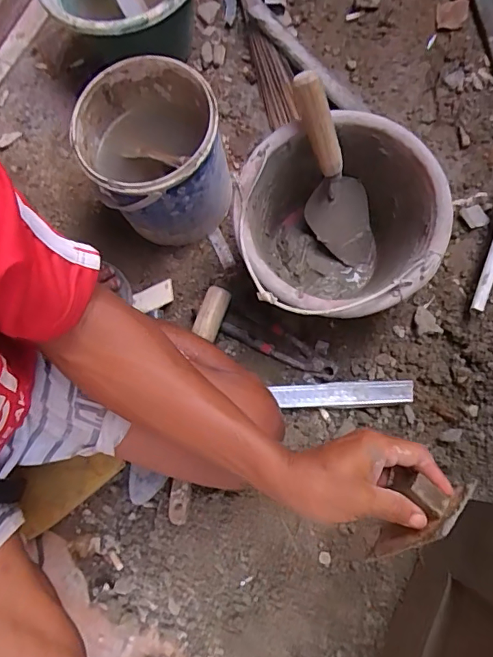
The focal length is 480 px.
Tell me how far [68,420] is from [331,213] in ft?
1.44

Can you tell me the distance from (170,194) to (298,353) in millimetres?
269

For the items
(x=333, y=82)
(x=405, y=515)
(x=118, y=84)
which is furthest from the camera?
(x=333, y=82)

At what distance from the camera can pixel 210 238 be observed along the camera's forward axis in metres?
0.73

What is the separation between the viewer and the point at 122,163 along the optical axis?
66.7cm

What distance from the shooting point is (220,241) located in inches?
28.84

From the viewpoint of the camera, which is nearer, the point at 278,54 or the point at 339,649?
the point at 339,649

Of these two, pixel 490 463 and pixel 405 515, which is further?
pixel 490 463

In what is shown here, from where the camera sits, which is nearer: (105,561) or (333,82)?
(105,561)

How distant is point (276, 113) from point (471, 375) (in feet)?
1.64

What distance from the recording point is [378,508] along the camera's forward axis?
14.82 inches

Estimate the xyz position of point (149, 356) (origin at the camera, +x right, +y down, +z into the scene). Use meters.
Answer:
(-0.081, 0.024, 0.402)

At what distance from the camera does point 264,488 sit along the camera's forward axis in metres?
0.39

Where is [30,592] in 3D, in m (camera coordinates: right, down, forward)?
(-0.216, 0.264, 0.480)

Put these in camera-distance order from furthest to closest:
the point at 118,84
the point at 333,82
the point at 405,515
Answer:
the point at 333,82 > the point at 118,84 > the point at 405,515

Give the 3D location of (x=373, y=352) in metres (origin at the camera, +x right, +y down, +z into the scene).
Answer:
(0.176, 0.034, 0.666)

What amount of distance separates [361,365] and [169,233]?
327 millimetres

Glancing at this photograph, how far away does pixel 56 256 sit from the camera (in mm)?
342

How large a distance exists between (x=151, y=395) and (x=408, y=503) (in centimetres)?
22.6

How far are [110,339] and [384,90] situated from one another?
0.64 meters

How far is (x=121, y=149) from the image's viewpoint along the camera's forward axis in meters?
0.67

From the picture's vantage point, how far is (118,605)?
0.66 m

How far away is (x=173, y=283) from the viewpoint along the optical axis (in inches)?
28.37
